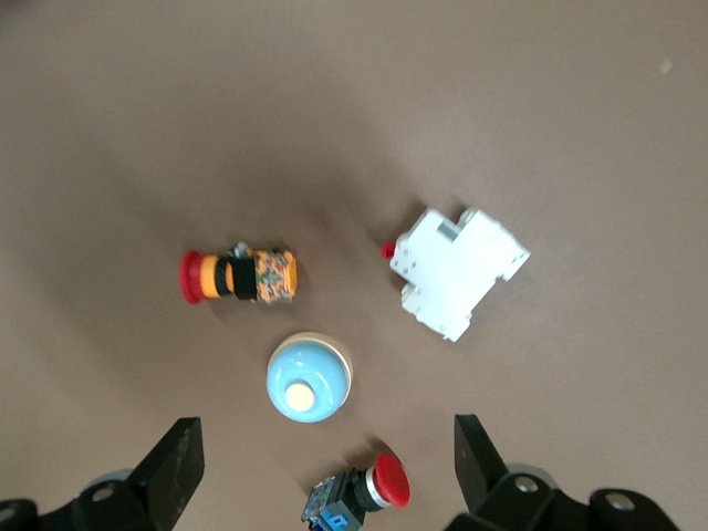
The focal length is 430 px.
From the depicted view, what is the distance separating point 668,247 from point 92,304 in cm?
42.6

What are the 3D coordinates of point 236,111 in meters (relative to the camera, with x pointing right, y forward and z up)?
(-0.084, 0.298, 0.109)

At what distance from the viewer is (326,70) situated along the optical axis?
0.941 feet

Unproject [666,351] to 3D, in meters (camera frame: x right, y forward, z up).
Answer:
(0.217, 0.297, -0.059)

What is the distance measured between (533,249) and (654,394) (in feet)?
0.453

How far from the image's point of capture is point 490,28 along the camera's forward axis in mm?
272

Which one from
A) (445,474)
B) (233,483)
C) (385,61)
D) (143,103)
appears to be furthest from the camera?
(233,483)

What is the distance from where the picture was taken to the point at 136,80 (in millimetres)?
301

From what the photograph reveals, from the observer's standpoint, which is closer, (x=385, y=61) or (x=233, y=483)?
(x=385, y=61)

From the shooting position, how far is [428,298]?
27.4cm

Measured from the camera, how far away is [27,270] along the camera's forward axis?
1.111ft

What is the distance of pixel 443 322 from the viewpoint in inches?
10.85

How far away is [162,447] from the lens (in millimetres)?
125

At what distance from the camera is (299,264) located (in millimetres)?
315

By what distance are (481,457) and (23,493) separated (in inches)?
17.65

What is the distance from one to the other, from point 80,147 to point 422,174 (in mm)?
252

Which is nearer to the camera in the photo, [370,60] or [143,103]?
[370,60]

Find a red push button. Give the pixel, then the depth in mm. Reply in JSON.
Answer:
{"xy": [360, 498], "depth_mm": 308}
